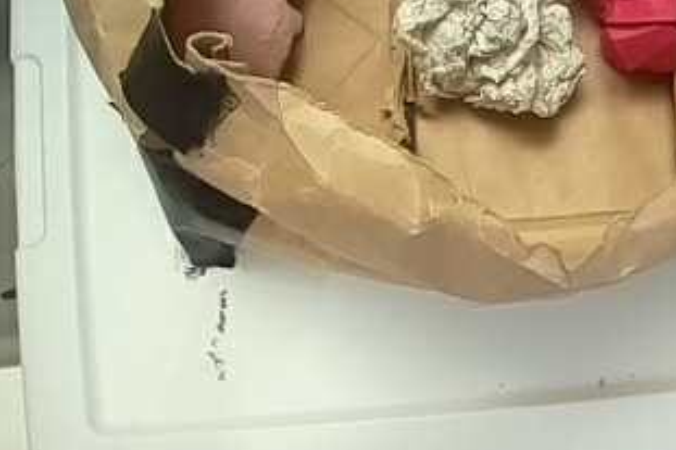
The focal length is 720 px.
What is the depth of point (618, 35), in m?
0.254
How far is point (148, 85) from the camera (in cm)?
17.3
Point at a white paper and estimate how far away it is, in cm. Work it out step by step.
Pixel: (492, 31)
Edge pixels: (413, 65), (566, 3)
Apparent size = √((566 − 413)² + (65 − 3)²) = 165 px
Actual size ≈ 6.1 cm
Depth = focal length × actual size / apparent size = 720 × 6.1 / 165 = 26.6 cm
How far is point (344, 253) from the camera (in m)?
0.191
